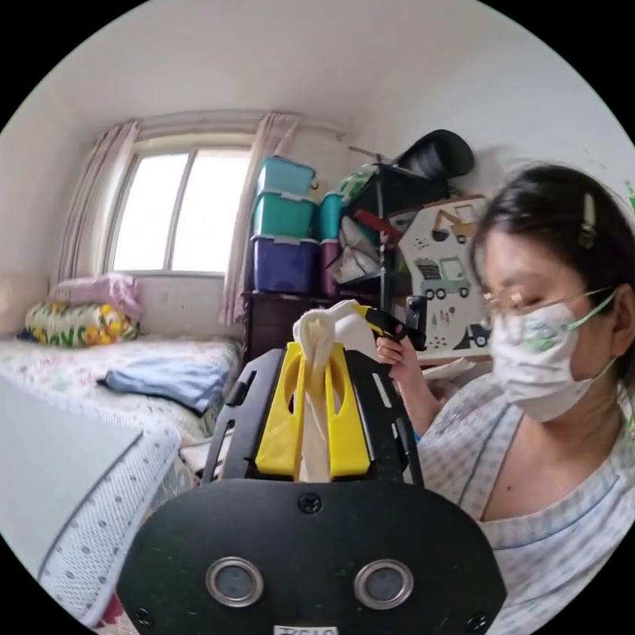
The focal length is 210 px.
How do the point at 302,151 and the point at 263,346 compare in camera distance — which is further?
the point at 302,151

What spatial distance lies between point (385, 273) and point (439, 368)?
0.838 metres

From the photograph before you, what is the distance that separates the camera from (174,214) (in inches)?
106.42

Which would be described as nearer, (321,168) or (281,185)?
(281,185)

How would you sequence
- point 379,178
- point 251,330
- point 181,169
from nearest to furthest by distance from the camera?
1. point 379,178
2. point 251,330
3. point 181,169

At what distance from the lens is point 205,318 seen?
8.973ft

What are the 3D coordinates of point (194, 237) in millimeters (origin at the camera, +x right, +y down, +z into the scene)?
(-1890, -1280, 2829)

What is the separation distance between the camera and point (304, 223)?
215.8cm

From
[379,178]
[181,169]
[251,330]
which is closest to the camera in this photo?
[379,178]

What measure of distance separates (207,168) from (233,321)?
2712 mm

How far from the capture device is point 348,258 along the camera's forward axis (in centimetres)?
177.8

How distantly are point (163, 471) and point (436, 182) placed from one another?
2.164m

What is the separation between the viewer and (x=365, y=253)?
176.1cm

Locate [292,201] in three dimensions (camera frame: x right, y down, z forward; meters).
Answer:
(-0.268, -1.251, 2.078)

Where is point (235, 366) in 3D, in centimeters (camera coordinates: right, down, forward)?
(-79.1, 46.9, 190.2)

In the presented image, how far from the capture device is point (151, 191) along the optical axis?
2.560m

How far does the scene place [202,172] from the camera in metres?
2.761

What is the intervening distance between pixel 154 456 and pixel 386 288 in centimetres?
130.3

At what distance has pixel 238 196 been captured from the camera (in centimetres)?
289.9

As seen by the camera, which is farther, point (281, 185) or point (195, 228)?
point (195, 228)

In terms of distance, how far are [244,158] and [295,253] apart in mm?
2446

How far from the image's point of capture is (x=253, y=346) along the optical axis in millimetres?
1968

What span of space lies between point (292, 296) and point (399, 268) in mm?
1093
